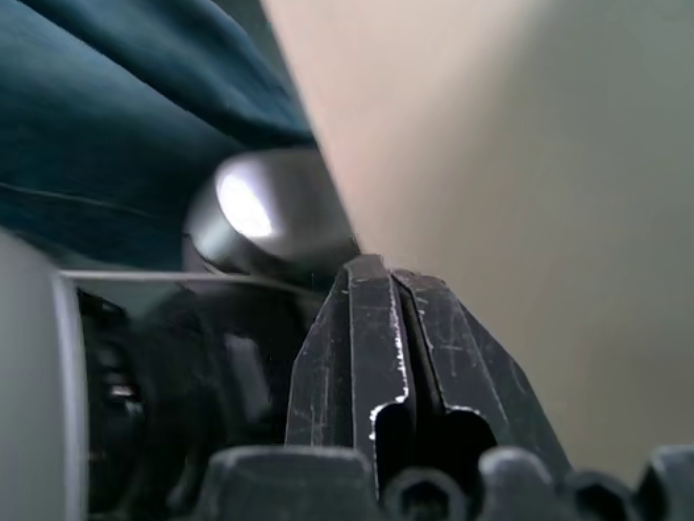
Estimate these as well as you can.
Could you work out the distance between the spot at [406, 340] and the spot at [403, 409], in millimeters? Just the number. 11
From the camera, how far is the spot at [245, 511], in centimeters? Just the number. 4.7
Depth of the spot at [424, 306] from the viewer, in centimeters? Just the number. 7.4
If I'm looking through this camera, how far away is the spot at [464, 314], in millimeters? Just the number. 75
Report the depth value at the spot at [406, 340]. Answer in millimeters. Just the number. 69
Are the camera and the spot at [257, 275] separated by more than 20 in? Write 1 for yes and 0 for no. 0
